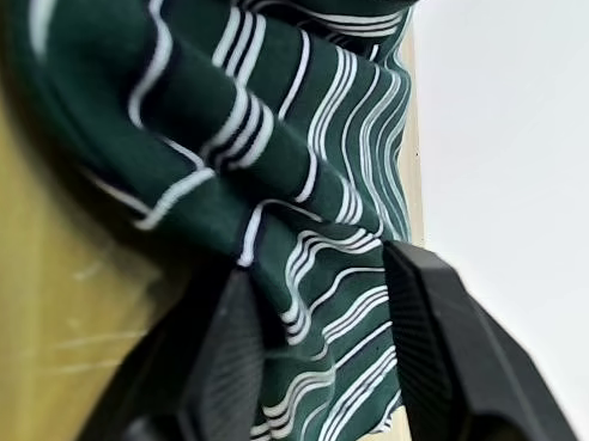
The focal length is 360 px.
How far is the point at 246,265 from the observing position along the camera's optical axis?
7.4cm

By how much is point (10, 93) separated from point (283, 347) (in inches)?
3.17

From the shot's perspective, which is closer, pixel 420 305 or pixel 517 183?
pixel 420 305

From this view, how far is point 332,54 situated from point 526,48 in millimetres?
637

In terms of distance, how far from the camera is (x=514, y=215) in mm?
599

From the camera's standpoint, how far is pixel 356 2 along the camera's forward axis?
0.098 meters

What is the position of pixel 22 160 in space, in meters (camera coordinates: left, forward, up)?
(0.054, 0.071, 0.012)

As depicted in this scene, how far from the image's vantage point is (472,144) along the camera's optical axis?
0.613m

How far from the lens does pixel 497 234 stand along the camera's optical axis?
1.998 feet

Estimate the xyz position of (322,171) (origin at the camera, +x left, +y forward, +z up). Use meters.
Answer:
(-0.007, 0.089, 0.012)

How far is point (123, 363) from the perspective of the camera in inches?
2.40

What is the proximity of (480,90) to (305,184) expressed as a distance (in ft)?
2.087

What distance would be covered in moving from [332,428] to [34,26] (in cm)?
15.0

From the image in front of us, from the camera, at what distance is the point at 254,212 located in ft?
0.271

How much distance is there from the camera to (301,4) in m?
0.091

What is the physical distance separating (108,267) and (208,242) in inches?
0.92

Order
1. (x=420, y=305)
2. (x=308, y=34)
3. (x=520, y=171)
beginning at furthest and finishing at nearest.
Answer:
(x=520, y=171) → (x=308, y=34) → (x=420, y=305)

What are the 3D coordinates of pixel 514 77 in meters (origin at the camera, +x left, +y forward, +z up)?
(-0.351, 0.590, 0.230)

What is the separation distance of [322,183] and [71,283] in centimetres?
5.9

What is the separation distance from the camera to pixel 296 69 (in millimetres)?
96

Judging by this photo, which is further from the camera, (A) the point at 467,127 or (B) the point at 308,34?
(A) the point at 467,127

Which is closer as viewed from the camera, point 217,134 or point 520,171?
point 217,134

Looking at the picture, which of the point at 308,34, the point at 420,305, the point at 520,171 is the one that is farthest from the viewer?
the point at 520,171
